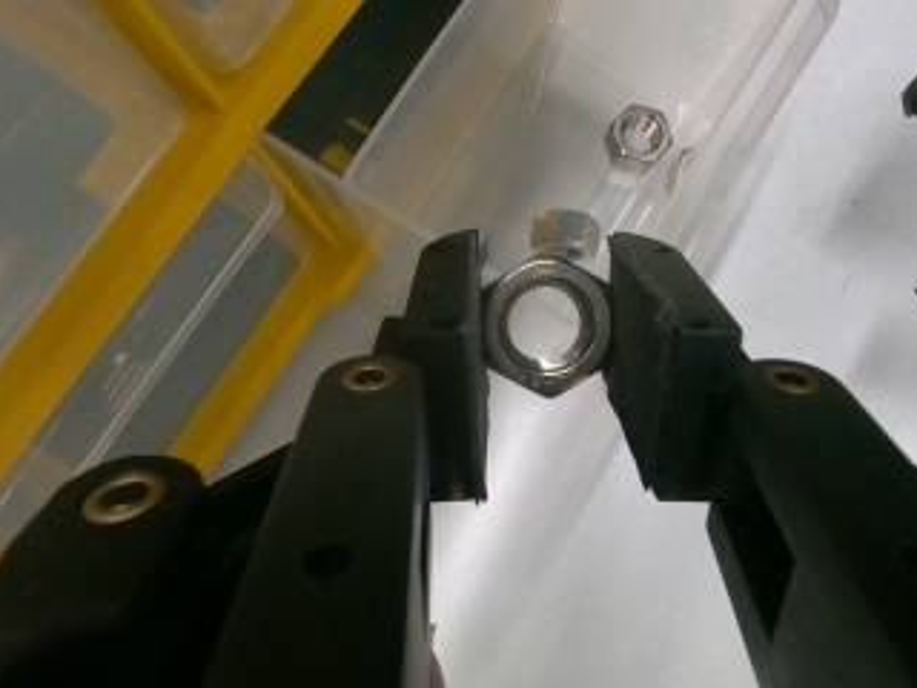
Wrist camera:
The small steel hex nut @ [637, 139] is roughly 25 mm across.
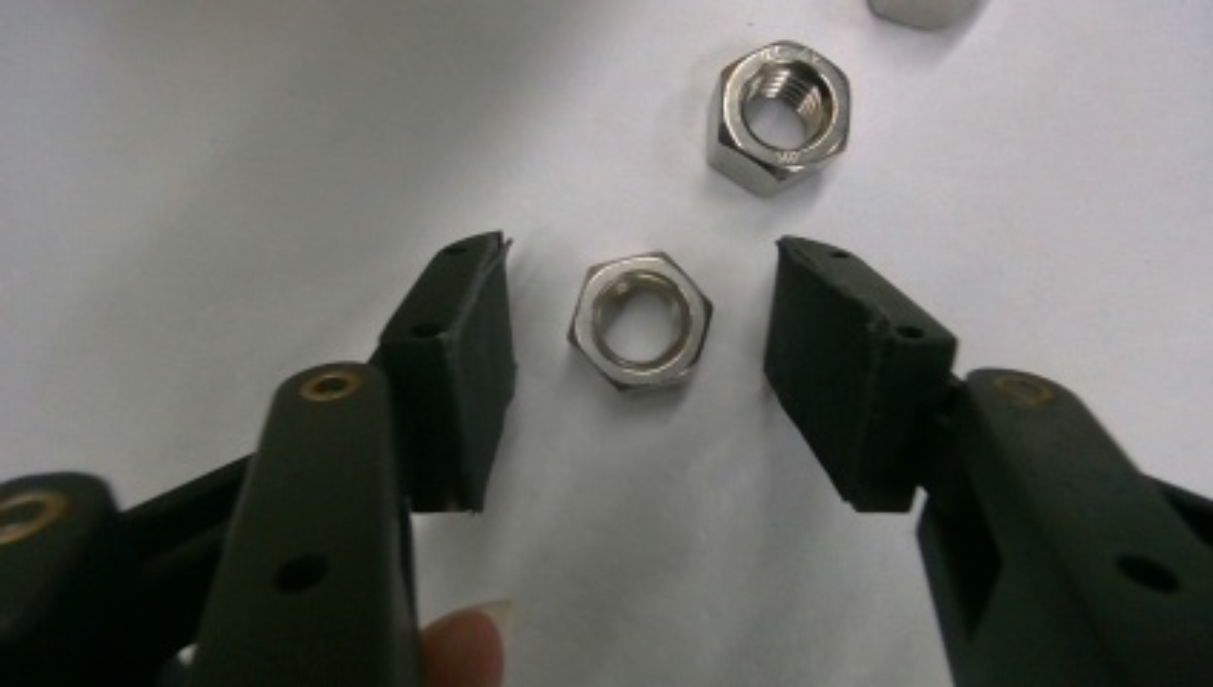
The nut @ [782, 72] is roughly 22 mm across.
